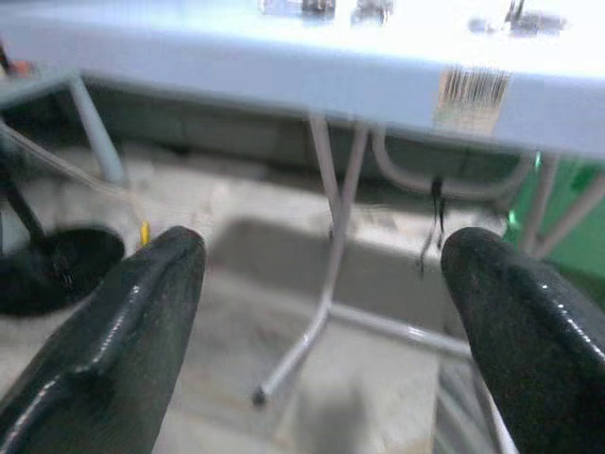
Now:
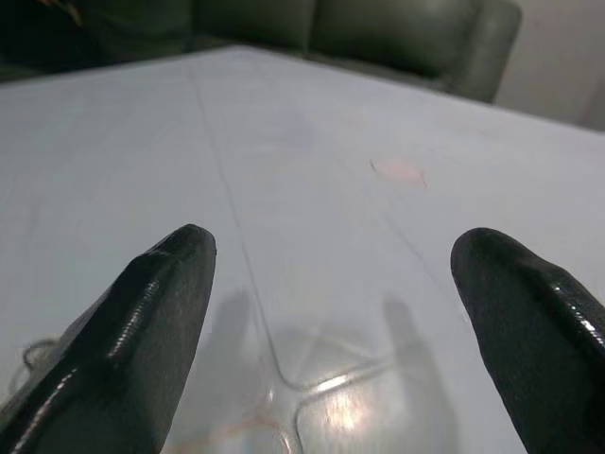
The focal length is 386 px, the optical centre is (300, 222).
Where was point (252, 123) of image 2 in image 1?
out of view
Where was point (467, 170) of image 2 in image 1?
out of view
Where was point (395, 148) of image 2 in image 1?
out of view
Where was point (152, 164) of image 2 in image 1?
out of view
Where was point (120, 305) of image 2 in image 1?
on the gripper
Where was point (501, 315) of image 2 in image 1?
on the gripper
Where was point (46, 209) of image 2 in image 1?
out of view
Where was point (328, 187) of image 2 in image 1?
out of view
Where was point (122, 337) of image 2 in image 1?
on the gripper
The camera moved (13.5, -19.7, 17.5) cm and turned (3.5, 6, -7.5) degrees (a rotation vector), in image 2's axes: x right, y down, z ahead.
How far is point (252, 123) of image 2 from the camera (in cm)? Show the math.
Same point in image 1: out of view, so can't triangulate
Estimated depth ≈ 40.7 cm
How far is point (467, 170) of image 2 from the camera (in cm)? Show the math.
Same point in image 1: out of view, so can't triangulate
Estimated depth ≈ 39.0 cm
